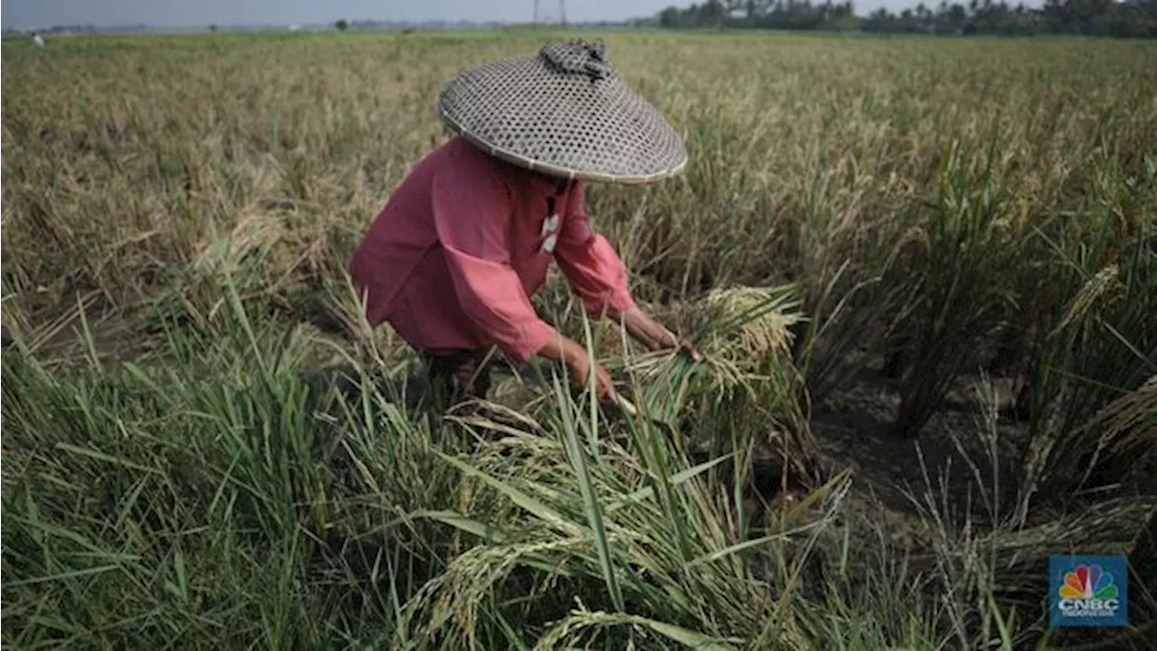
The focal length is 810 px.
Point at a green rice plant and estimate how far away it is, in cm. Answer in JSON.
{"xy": [955, 277], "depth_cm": 206.1}
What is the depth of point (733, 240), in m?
2.785
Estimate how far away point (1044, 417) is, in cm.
177.9
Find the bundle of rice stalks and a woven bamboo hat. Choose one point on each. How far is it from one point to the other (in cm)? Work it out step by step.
Bundle of rice stalks: pixel (731, 379), depth ≈ 167.7 cm
Woven bamboo hat: pixel (564, 117), depth ≈ 154.0 cm
Gap in the image plane ≈ 61.0 cm
Depth gap = 167.7 − 154.0 = 13.7 cm
Total distance = √(gap in the image plane² + depth gap²) = √(61.0² + 13.7²) = 62.5 cm
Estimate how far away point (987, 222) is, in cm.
210.5
